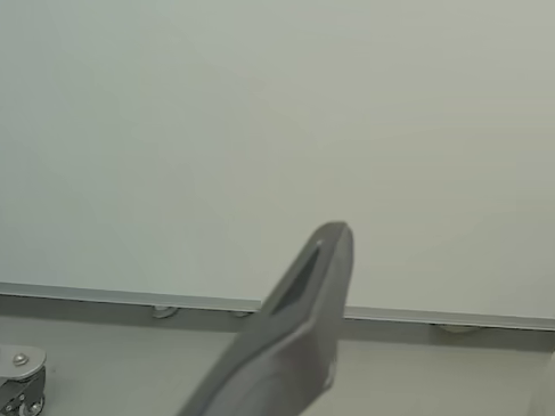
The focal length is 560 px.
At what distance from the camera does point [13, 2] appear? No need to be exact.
643 millimetres
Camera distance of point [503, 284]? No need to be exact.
657 millimetres
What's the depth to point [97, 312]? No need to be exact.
915 millimetres
